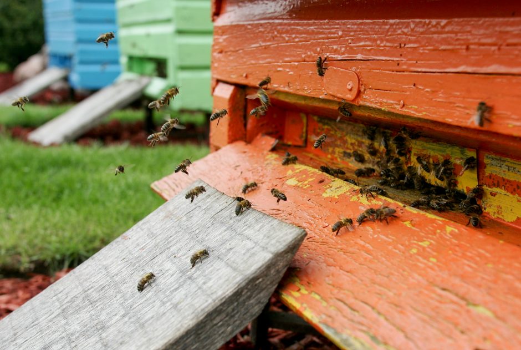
Checking: how far is the weathered gray plank at <88, 112> from my camera right now?
=> 2.40 meters.
